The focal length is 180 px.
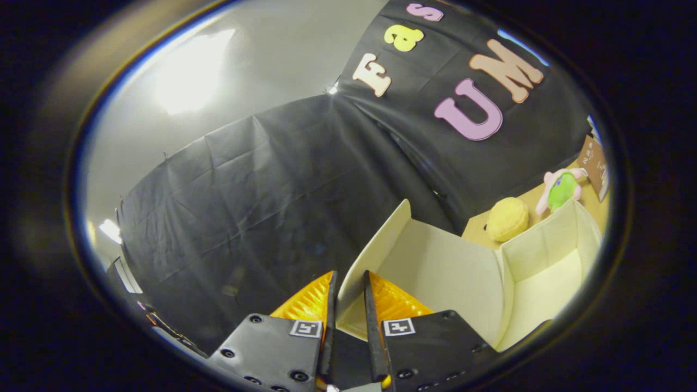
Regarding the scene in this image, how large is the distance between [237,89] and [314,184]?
1.34 meters

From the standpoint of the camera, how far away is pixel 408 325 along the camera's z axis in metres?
0.06

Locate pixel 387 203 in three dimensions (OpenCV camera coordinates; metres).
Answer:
(0.162, 0.005, 0.833)

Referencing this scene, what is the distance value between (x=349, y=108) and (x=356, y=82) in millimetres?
265

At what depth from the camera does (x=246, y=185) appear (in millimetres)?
669

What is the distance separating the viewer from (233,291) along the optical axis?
0.50m

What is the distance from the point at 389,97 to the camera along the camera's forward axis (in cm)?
90.2

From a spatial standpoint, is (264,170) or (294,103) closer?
(264,170)

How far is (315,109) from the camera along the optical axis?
93.5cm

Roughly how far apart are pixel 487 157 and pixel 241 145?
4.067ft

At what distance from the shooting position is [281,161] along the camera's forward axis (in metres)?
0.76

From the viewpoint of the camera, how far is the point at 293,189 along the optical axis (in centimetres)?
73.2

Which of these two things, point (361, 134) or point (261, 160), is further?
point (361, 134)

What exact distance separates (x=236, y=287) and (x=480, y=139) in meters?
1.34

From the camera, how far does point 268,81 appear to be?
107.3cm

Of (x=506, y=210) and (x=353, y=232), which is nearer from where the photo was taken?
(x=506, y=210)

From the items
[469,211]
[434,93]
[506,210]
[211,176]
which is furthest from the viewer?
[469,211]

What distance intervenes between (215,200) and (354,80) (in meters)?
1.21

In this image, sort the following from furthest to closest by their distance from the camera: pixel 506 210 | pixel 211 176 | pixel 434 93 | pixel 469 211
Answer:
1. pixel 469 211
2. pixel 434 93
3. pixel 211 176
4. pixel 506 210

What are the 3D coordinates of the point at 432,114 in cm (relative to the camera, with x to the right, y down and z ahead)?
(42.8, -55.7, 79.4)

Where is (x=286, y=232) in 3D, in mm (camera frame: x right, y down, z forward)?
(-264, 131, 656)

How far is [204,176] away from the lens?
60.4 centimetres

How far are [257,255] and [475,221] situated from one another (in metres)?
1.00
